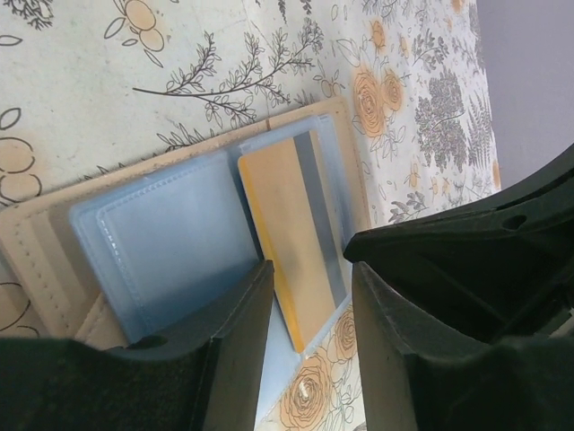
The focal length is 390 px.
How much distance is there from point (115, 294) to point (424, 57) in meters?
0.322

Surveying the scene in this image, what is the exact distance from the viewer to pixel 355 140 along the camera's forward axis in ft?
0.738

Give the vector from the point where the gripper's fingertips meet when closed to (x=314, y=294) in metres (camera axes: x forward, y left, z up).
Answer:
(0.025, -0.002, -0.015)

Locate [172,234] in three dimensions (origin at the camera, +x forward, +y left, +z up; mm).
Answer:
(123, 35, -6)

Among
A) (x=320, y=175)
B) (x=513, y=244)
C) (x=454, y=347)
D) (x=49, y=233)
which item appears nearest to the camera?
(x=454, y=347)

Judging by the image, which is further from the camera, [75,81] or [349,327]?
[349,327]

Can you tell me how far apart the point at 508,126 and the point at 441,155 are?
0.987 ft

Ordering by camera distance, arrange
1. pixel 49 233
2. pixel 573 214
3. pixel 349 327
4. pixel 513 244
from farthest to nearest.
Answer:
1. pixel 349 327
2. pixel 513 244
3. pixel 573 214
4. pixel 49 233

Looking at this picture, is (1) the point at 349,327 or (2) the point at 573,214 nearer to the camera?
(2) the point at 573,214

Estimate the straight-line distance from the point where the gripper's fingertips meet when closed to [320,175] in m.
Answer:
0.051

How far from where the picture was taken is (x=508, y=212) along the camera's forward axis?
153 mm

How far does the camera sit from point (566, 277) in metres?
0.137

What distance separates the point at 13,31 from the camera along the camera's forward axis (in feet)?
0.336

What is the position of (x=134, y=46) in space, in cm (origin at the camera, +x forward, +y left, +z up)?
(12.7, 4.8, 5.4)

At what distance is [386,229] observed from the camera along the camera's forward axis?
0.186 metres

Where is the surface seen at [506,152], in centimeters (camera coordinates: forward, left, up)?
(57.6, -34.3, 9.9)

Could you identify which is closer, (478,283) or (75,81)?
(75,81)

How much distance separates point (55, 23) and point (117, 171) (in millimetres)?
42

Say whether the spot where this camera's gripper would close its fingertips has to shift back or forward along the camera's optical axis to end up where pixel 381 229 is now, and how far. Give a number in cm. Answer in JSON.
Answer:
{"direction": "forward", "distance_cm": 3.9}

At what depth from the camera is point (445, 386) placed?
0.148 ft

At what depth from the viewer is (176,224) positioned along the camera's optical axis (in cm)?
12.4

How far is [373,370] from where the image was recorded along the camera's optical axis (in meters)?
0.095

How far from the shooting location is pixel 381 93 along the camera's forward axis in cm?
26.0

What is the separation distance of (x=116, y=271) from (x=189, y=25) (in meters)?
0.092

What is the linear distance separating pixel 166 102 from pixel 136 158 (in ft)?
0.075

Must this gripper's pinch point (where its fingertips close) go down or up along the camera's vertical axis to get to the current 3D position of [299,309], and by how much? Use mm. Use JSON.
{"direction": "down", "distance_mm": 20}

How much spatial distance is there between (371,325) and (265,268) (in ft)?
0.163
